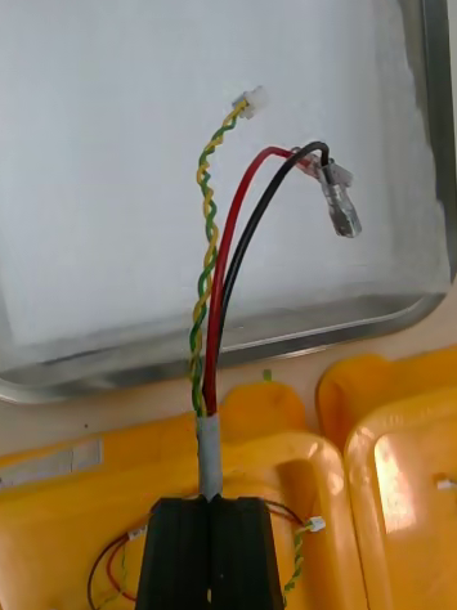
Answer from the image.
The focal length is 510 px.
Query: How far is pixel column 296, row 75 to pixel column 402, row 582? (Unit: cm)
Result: 34.1
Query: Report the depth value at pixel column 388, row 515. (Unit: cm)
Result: 34.7
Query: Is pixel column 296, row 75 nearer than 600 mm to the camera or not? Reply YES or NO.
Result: YES.
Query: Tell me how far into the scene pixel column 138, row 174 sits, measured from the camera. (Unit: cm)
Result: 25.3
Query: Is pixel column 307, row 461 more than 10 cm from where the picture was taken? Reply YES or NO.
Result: YES.
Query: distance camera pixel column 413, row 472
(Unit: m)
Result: 0.338
